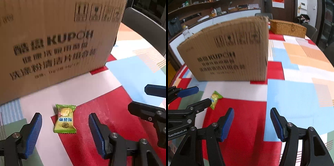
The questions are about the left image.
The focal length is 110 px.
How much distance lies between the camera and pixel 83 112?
16.2cm

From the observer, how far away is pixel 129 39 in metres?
0.37

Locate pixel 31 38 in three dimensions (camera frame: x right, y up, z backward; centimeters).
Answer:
(-5.1, 4.6, -9.3)

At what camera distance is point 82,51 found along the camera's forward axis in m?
0.15

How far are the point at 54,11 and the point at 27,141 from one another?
118mm

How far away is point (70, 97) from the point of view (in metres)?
0.17

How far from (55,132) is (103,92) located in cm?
10.8

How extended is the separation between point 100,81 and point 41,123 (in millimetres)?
137

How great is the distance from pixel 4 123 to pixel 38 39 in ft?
0.44

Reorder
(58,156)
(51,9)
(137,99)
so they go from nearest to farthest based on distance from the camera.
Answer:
(51,9) → (58,156) → (137,99)

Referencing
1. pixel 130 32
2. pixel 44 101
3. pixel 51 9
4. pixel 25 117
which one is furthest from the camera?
pixel 130 32

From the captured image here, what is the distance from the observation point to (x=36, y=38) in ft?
0.32

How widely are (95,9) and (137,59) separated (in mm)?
243

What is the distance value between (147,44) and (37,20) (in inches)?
19.13

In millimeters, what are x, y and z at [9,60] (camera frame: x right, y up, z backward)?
(-79, 26, -93)

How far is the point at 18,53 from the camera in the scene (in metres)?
0.09

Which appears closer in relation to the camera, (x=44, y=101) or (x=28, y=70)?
(x=28, y=70)

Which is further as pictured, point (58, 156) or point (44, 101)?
point (44, 101)

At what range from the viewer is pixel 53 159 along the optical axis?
0.11 metres

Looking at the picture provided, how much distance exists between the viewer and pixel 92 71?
0.22 meters

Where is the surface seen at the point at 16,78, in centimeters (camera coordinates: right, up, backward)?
(-8.5, 0.7, -11.7)

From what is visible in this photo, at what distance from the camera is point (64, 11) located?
90 mm

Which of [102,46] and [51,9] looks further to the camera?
[102,46]
